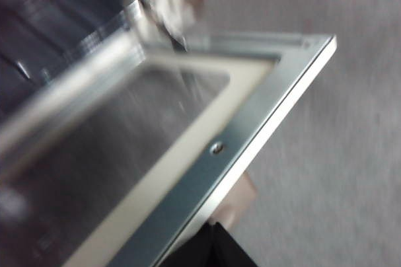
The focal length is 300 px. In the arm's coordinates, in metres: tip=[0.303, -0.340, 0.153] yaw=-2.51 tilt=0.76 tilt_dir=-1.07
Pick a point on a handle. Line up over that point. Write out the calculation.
Handle: pixel (238, 199)
Going straight down, the gripper lands at: (195, 256)
Gap right in the image ≈ 0.009 m
Gap up in the image ≈ 0.013 m
Image right, in the arm's axes = (cos(yaw), sin(yaw)) = (cos(-2.51), sin(-2.51)) = (-0.807, -0.590)
Image up, in the arm's axes = (-sin(yaw), cos(yaw)) = (0.590, -0.807)
Move = gap right × image right + gap up × image up = 0.009 × (-0.807, -0.590) + 0.013 × (0.590, -0.807) = (0.000, -0.016) m
New position = tip + move = (0.303, -0.340) + (0.000, -0.016) = (0.303, -0.356) m
Length of the move = √(0.000² + (-0.016)²) = 0.016 m
Lined up before moving (within 0.02 m)? 0.016 < 0.02, so yes
